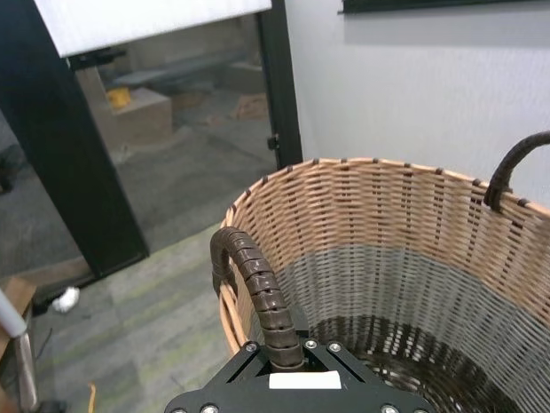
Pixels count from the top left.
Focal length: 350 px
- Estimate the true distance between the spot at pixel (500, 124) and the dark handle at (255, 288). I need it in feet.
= 4.2
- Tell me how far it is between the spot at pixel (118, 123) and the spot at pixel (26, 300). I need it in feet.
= 2.8
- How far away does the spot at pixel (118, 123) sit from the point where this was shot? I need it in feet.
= 5.2
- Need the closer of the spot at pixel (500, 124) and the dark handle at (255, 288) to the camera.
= dark handle at (255, 288)
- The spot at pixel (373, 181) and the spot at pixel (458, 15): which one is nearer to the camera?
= spot at pixel (373, 181)
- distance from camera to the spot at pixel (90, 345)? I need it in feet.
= 4.6
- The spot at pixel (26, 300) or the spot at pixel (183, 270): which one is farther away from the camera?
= spot at pixel (183, 270)
